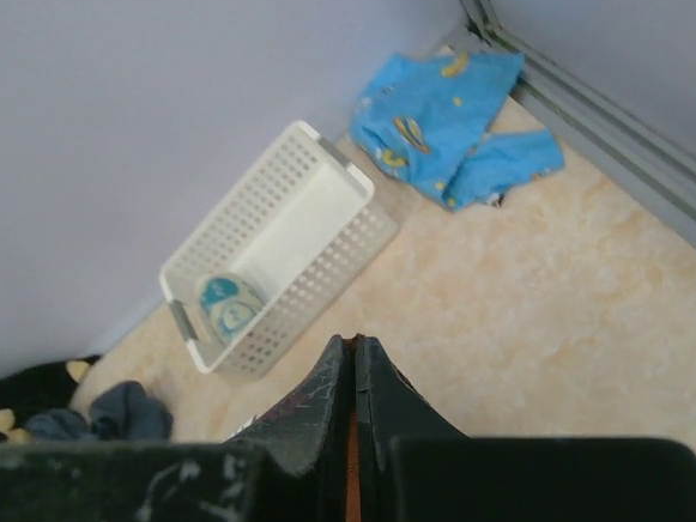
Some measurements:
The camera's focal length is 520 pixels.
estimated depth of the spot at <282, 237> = 0.743m
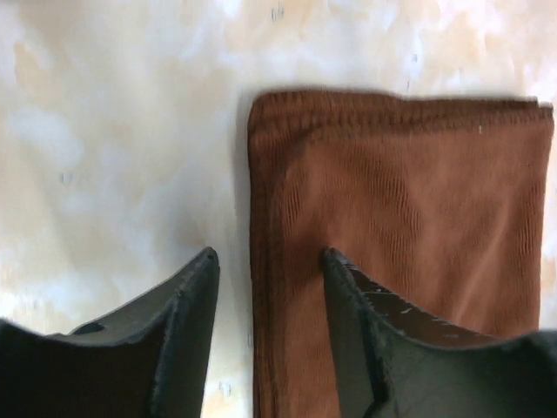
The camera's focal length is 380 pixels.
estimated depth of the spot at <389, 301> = 0.093m
